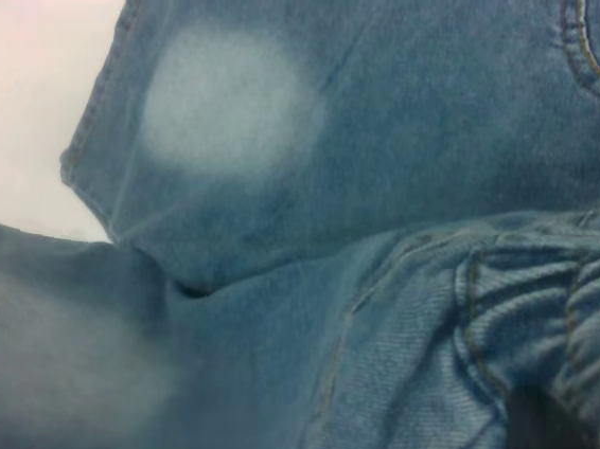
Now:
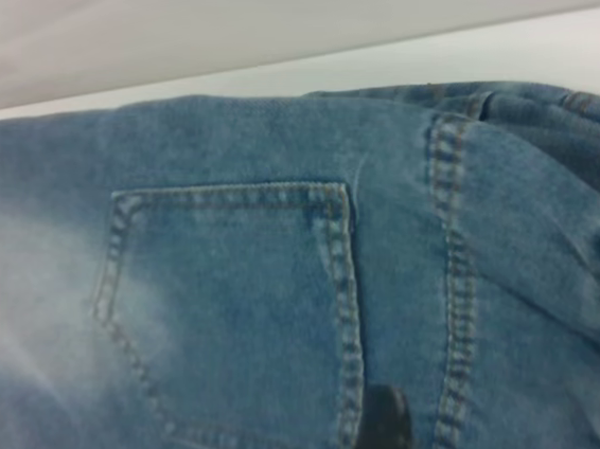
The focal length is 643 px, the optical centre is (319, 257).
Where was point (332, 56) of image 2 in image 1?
out of view
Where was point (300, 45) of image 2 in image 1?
out of view
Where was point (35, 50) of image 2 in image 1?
out of view
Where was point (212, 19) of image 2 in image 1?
out of view
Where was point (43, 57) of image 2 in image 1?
out of view
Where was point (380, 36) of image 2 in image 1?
out of view
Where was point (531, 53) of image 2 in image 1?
out of view
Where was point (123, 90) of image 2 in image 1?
out of view
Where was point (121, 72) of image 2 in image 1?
out of view
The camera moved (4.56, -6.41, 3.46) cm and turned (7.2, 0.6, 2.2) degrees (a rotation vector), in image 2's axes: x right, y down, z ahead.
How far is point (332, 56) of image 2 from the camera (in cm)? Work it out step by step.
In image 1: out of view, so can't triangulate
Depth by eye ≈ 39.4 cm
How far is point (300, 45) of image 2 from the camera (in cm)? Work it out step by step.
In image 1: out of view, so can't triangulate
Depth by eye ≈ 41.4 cm
